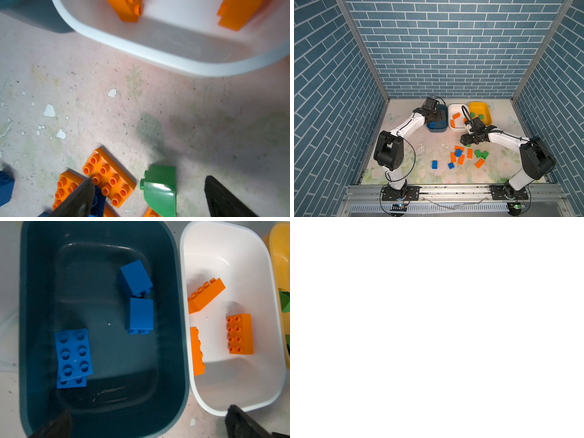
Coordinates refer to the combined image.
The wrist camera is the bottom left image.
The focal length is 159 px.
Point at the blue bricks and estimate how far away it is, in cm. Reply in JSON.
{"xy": [73, 353], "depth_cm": 17.0}
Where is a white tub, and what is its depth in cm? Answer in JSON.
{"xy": [233, 227], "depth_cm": 23.5}
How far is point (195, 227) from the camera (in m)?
0.217
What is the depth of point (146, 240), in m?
0.225
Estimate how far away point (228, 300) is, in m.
0.296
